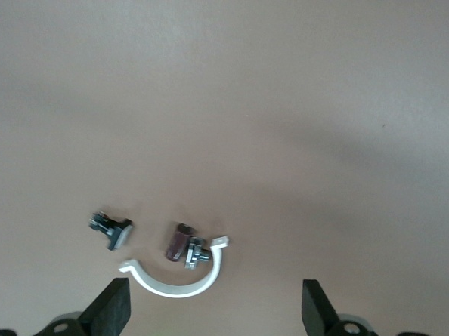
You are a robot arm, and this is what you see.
The clamp located at (179, 291) is located 0.41 metres from the end effector's fingertips.
